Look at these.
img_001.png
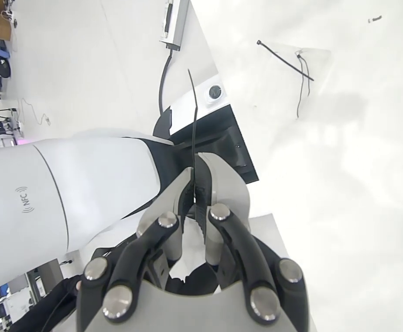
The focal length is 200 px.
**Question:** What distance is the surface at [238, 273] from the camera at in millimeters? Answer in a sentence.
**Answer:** Along the camera's viewing axis, the surface at [238, 273] is 70 millimeters out.

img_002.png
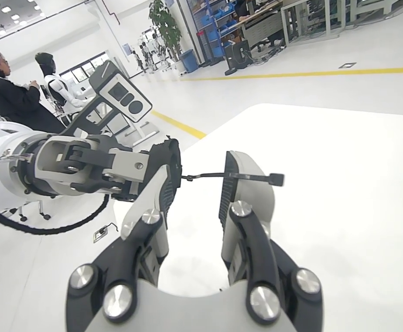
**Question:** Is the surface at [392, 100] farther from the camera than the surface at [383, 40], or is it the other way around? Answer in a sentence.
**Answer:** In terms of distance to the camera, between the surface at [392, 100] and the surface at [383, 40] the larger belongs to the surface at [383, 40].

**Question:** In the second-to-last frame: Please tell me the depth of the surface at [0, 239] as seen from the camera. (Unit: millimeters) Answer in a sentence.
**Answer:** The range from the camera to the surface at [0, 239] is 244 millimeters.

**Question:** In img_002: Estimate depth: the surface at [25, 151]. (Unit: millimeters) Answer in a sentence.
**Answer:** The depth at the surface at [25, 151] is 179 millimeters.

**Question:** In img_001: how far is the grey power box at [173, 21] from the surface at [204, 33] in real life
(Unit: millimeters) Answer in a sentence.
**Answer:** The distance separating the surface at [204, 33] and the grey power box at [173, 21] is roughly 973 millimeters.

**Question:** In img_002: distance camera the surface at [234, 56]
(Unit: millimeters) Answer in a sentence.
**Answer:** Looking through the camera, the surface at [234, 56] is about 3702 millimeters away.

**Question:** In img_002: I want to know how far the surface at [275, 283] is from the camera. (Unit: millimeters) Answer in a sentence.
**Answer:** The distance from the camera to the surface at [275, 283] is 63 millimeters.

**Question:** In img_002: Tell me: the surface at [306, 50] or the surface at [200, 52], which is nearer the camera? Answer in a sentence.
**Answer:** Of the surface at [306, 50] and the surface at [200, 52], the shallower in depth is the surface at [306, 50].

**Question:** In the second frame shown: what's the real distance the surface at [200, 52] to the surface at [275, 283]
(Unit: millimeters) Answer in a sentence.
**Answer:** Taking depth into account, the surface at [200, 52] and the surface at [275, 283] are 5529 millimeters apart.

